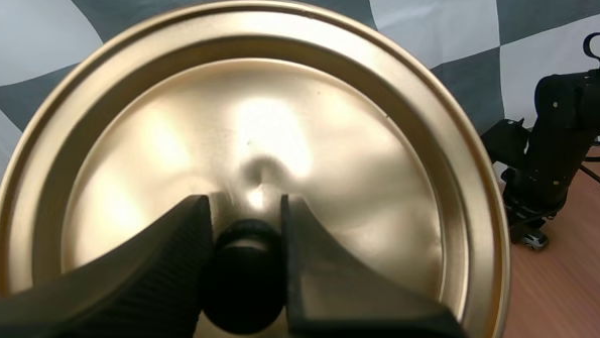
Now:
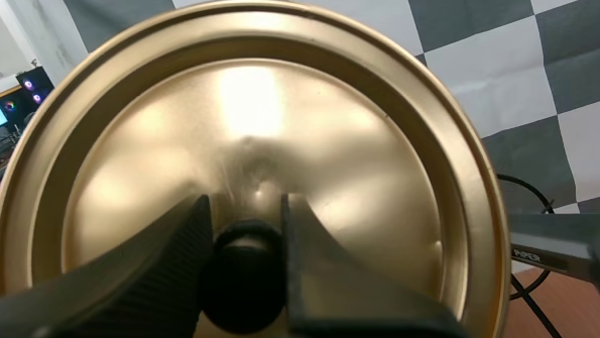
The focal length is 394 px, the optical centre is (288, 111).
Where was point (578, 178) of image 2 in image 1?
[507, 111]
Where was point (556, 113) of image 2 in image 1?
[499, 44]
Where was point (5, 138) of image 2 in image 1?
out of view
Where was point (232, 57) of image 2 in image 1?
moved
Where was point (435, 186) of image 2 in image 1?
moved
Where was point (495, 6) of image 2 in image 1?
out of view
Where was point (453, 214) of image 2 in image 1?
moved
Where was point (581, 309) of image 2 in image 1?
hidden
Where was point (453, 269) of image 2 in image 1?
moved
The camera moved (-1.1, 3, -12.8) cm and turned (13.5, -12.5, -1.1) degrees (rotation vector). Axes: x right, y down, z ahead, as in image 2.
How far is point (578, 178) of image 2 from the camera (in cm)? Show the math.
Match in image 1: (507, 111)
Lens distortion: small
Corrected for the turn = (507, 111) rotated by (-13.5, 12.5, 1.1) degrees = (647, 220)
Shift in x = 647 − 578 = 69 px
Pixels from centre = 647 − 288 = 359 px
Depth = (focal length × move right − pixels from centre × move ahead) / shift = (394 × (-1.1) − 359 × (-12.8)) / 69 = (-433.4 − (-4595.2)) / 69 = 4161.8 / 69 = 60.3 cm
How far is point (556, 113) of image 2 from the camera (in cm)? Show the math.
Match in image 1: (499, 44)
Lens distortion: small
Corrected for the turn = (499, 44) rotated by (-13.5, 12.5, 1.1) degrees = (624, 140)
Shift in x = 624 − 556 = 68 px
Pixels from centre = 624 − 288 = 336 px
Depth = (focal length × move right − pixels from centre × move ahead) / shift = (394 × (-1.1) − 336 × (-12.8)) / 68 = (-433.4 − (-4300.8)) / 68 = 3867.4 / 68 = 56.9 cm
